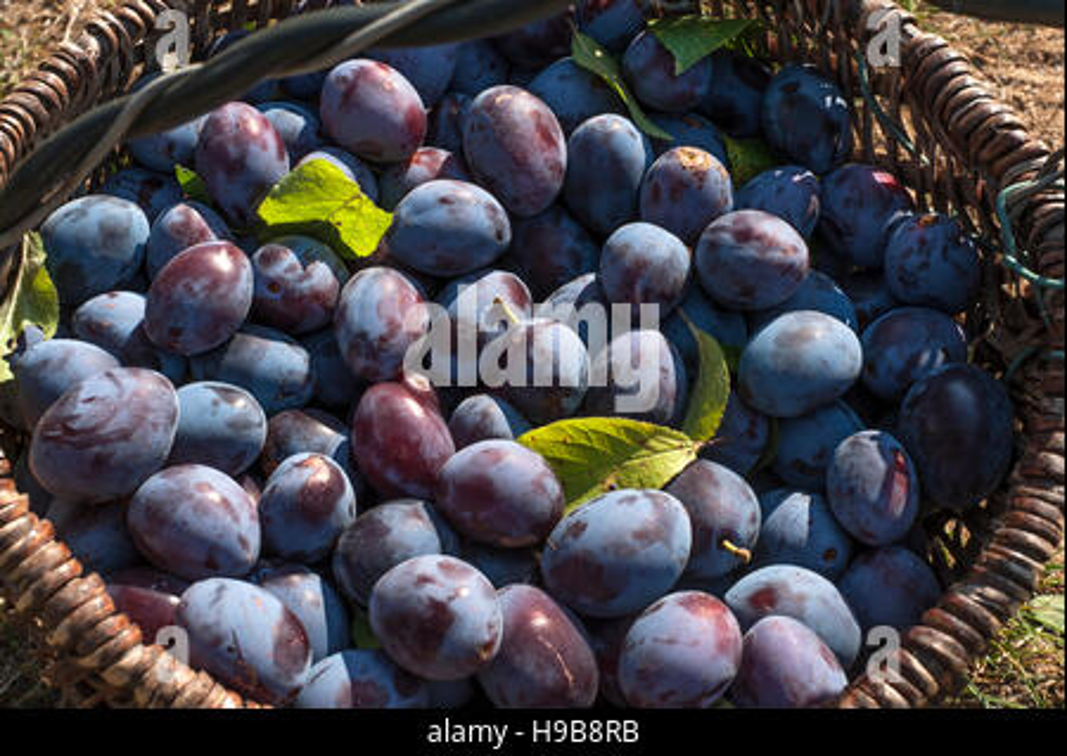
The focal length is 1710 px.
Say whether the dark blue plum @ 959,434 sits closer to the lens than pixel 774,145 does. Return a boolean. Answer: True
please estimate depth for pixel 425,276
Round it. Write numbers in words. Answer: Fifty-seven centimetres.
What distance is the green leaf @ 610,456 from the camera at? Round it. Write numbers in words. Answer: Fifty-two centimetres.
How far is pixel 347,252 from me, looking through this camera? Round it. Write numbers in words. Answer: Fifty-six centimetres.
